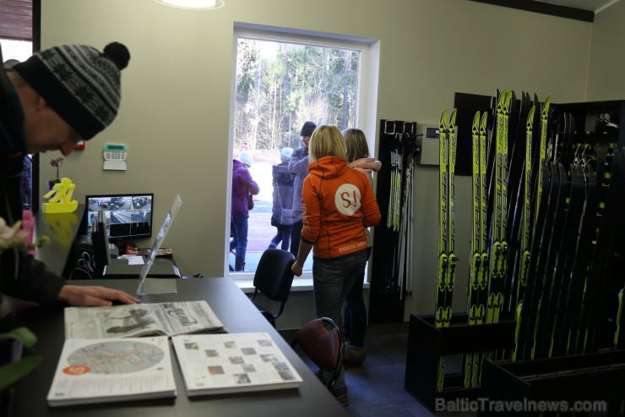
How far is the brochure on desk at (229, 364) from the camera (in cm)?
110.3
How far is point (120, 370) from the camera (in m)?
1.009
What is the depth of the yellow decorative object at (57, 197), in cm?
318.2
